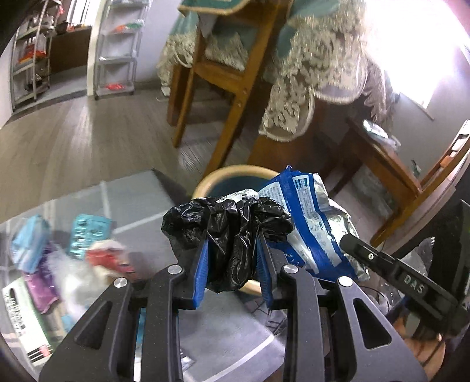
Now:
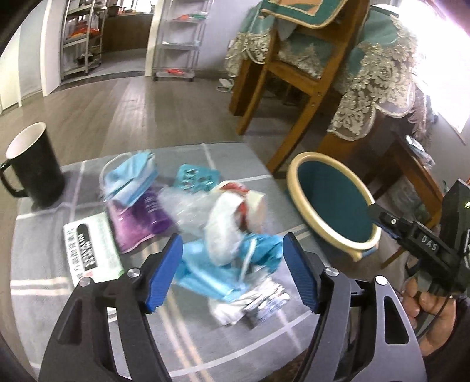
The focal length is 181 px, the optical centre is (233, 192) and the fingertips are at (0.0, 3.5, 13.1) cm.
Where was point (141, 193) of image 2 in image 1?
[38, 258]
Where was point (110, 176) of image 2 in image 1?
[14, 245]
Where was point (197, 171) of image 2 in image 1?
[90, 222]
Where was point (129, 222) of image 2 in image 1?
[37, 286]
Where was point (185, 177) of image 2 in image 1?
[78, 230]
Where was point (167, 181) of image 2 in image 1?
[64, 237]
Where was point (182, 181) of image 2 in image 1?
[75, 236]
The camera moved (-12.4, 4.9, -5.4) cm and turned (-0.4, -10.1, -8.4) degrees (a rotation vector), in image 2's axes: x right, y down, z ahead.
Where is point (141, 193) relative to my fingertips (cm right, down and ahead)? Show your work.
Match in image 1: (38, 258)
Lens distortion: too large to triangulate
Depth by eye ~ 20.9 cm
Right of the camera ~ -11.6 cm
Down from the camera ~ 0.1 cm
Offset = (right, down, depth) - fingertips = (-11.6, 0.1, 20.9) - (0.0, 3.5, 13.1) = (-11.6, -3.4, 7.8) cm
Would the fingertips close on that exact spot? no
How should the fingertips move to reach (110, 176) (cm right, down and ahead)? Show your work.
Match in image 1: (14, 245)
Lens distortion: too large to triangulate
Depth by eye ~ 19.0 cm
Right of the camera ~ -15.5 cm
Down from the camera ~ -2.0 cm
Offset = (right, down, depth) - fingertips = (-15.5, -2.0, 19.0) - (0.0, 3.5, 13.1) = (-15.5, -5.5, 5.9) cm
Would the fingertips close on that exact spot? no
